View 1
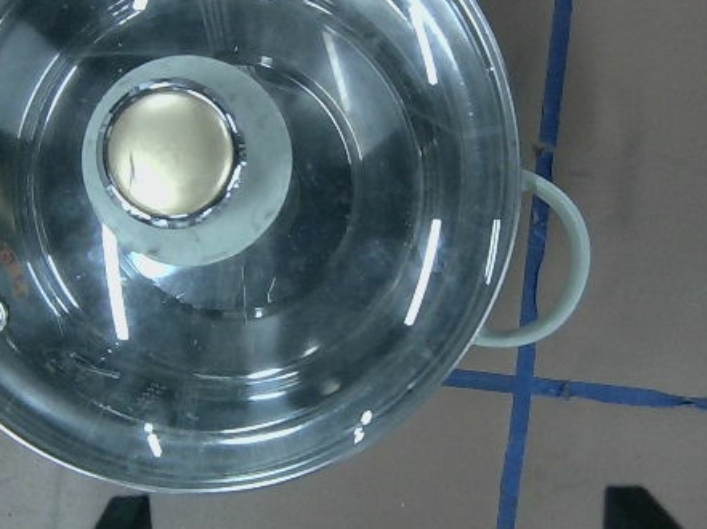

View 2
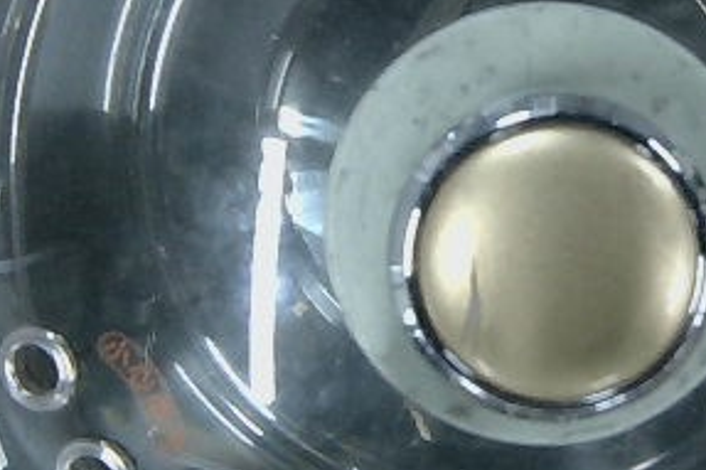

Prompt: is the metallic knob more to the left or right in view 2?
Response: right

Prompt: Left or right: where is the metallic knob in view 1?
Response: left

